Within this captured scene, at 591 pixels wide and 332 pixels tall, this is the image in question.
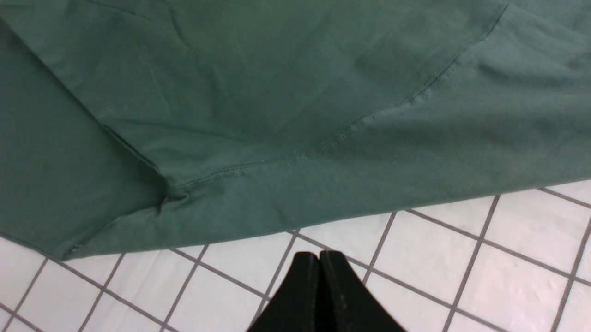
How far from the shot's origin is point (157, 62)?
309mm

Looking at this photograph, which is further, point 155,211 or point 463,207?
point 155,211

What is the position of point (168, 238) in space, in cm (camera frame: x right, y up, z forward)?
(-8.6, -4.1, 26.6)

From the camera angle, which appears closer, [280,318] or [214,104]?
[280,318]

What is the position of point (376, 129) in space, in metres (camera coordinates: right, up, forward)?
(0.046, 0.028, 0.264)

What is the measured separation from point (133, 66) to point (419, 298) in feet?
0.834

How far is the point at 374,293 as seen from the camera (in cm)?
23.8

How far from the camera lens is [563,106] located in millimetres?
249

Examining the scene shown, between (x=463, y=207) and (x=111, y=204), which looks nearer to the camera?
(x=463, y=207)

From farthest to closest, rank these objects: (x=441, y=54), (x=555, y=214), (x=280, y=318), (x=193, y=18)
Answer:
(x=193, y=18)
(x=441, y=54)
(x=555, y=214)
(x=280, y=318)

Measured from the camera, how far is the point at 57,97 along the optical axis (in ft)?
1.043

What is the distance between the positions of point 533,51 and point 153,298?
28.1 cm

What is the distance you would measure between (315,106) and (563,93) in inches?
5.89

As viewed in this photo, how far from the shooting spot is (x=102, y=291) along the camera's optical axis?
0.265 m

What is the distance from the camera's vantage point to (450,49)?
27.1 cm

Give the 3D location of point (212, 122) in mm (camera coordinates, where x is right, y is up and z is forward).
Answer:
(-63, 35, 286)

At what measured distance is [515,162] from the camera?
24.4 centimetres

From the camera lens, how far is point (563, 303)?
221mm

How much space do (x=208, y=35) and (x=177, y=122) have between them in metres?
0.070

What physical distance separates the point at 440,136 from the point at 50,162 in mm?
268

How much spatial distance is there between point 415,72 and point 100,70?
230mm

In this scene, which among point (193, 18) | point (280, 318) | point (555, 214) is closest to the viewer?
point (280, 318)

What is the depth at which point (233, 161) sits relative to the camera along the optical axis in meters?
0.275
